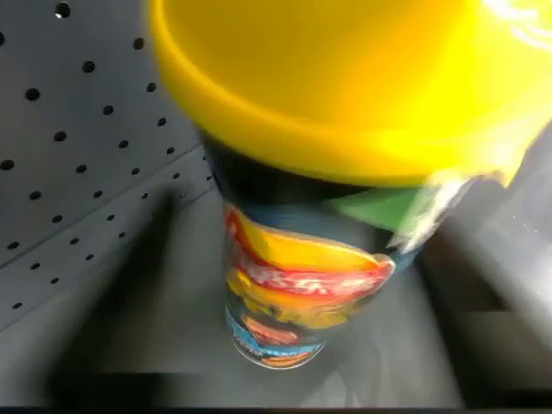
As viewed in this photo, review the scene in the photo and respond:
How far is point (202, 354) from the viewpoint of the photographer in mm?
224

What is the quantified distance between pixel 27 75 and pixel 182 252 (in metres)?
0.149

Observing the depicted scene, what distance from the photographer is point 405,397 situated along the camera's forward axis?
0.211 m

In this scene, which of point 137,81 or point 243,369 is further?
point 243,369

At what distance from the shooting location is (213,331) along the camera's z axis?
9.12 inches

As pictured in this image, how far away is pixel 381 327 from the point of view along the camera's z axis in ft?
0.761

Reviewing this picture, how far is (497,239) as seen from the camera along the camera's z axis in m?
0.269

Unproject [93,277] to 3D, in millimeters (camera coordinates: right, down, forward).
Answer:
(-126, 49, 252)

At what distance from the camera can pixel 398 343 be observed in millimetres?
227

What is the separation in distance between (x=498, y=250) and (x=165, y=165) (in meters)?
0.233

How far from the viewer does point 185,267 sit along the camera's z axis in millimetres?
254

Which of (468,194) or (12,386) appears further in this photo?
(468,194)

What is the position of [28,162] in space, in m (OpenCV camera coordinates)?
(-0.112, -0.020, 0.164)

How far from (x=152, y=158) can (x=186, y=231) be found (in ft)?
0.225

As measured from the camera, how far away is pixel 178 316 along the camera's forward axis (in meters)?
0.236

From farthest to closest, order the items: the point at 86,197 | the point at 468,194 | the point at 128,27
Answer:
1. the point at 468,194
2. the point at 86,197
3. the point at 128,27

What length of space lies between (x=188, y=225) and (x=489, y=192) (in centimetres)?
23.0

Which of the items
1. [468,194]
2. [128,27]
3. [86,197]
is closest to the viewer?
[128,27]

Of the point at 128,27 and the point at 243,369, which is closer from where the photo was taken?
the point at 128,27

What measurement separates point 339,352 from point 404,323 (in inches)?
1.75

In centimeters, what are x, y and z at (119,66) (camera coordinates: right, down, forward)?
(-6.9, -6.2, 16.3)

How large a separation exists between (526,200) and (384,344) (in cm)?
16.4

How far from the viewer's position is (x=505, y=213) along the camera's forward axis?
282mm
